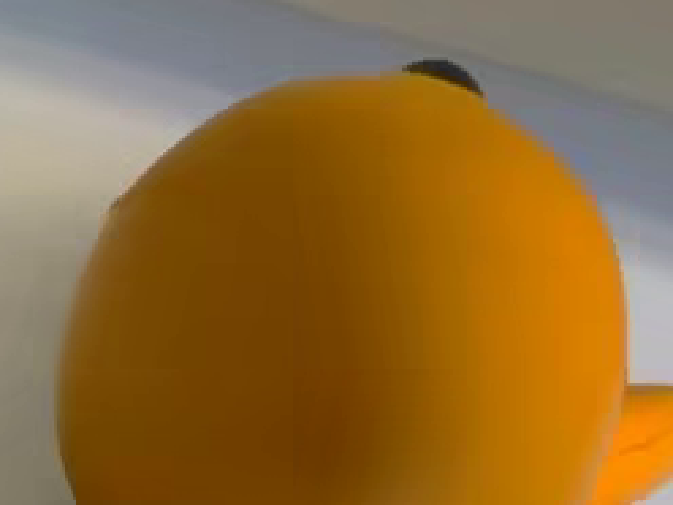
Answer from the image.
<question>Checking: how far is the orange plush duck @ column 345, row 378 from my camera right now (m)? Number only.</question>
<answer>0.071</answer>
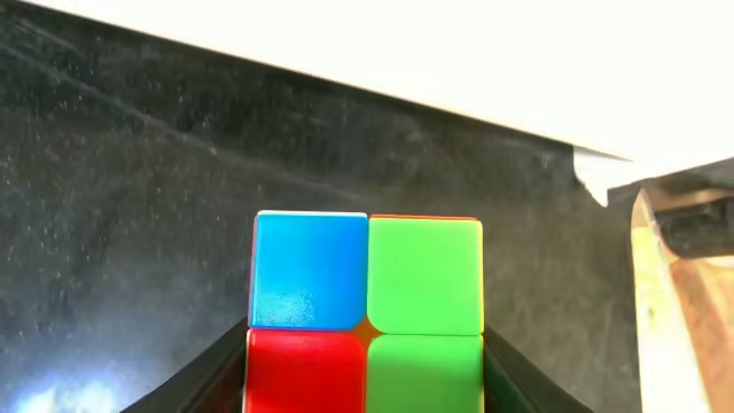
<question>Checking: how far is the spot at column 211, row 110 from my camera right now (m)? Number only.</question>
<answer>0.254</answer>
